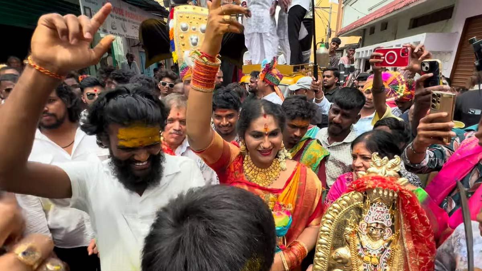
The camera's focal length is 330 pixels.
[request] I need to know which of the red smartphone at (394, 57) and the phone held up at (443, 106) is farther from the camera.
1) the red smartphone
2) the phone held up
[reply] 1
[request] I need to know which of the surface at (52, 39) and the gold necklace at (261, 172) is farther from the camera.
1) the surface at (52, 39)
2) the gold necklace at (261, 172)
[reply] 2
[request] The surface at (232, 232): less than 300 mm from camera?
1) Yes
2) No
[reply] 2
